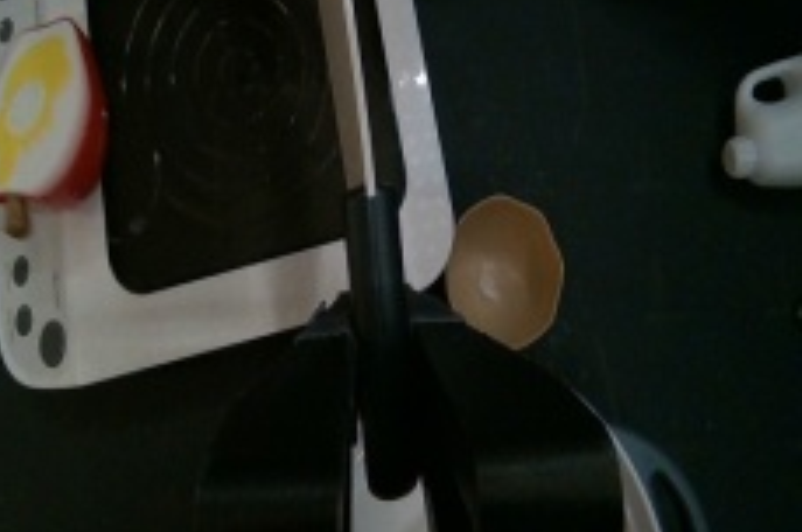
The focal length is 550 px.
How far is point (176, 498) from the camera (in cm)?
21.0
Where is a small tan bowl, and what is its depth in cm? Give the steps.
Pixel: (506, 267)
Edge pixels: (449, 258), (562, 284)
Apparent span = √((562 − 449)² + (284 − 258)²) = 116 px
Real span ≈ 4.2 cm
Depth = focal length × real span / apparent span = 550 × 4.2 / 116 = 19.9 cm
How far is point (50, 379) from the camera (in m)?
0.194
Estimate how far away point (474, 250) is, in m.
0.202
